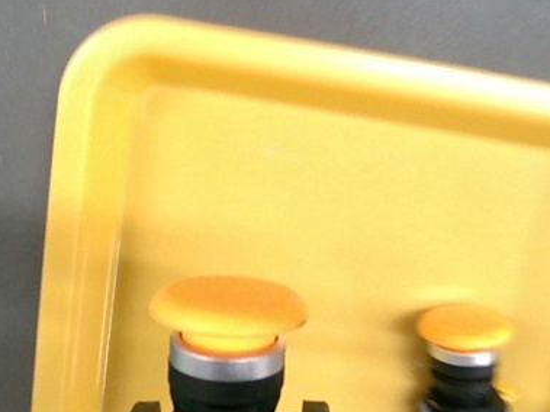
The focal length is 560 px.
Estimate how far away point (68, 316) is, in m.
0.248
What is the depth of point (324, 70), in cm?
22.6
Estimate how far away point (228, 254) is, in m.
0.267
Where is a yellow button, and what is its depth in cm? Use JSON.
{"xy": [227, 316], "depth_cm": 13.1}
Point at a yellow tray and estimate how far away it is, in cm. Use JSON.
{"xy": [388, 186], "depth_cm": 25.8}
